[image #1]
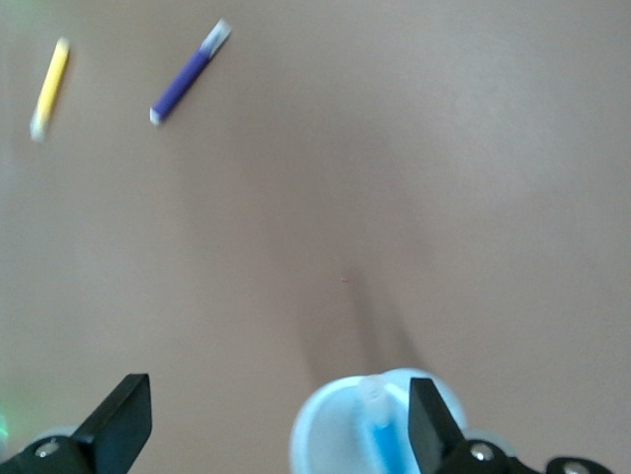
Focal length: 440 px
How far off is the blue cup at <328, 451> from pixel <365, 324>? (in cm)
roughly 10.5 cm
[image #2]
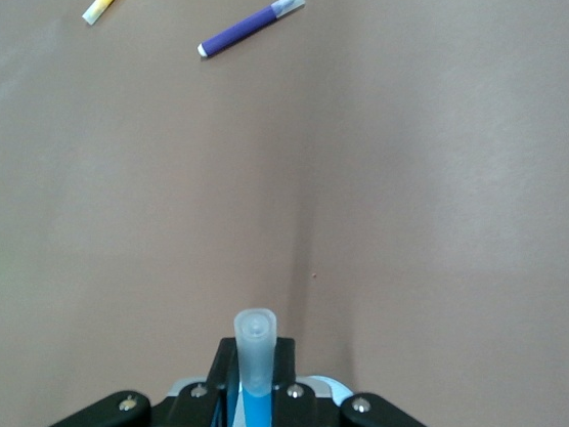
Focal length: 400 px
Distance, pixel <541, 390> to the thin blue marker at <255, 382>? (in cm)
That's roughly 22.1 cm.
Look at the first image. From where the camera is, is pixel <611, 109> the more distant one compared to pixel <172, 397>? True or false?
False.
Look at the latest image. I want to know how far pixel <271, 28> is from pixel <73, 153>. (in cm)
My estimate is 28.4 cm.
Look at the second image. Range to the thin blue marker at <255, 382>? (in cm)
It's 14.7 cm away.
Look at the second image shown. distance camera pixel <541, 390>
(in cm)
About 25.9 cm from the camera.
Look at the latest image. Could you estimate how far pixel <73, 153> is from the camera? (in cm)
Maybe 48.9 cm.
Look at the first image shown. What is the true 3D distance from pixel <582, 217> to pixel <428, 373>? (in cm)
About 15.5 cm, straight-line.
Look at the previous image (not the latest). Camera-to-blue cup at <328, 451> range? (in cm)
28.4 cm.
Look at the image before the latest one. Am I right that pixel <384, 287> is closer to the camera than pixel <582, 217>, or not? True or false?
False.
